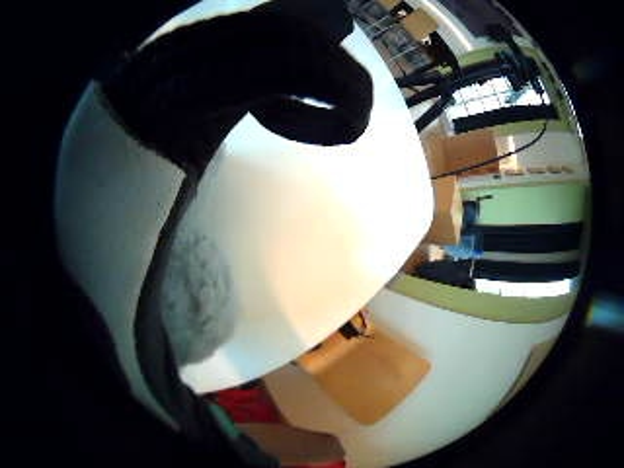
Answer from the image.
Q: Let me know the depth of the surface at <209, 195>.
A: Around 86 millimetres
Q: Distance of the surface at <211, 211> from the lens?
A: Around 88 millimetres
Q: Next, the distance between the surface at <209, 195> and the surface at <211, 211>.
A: Around 11 millimetres
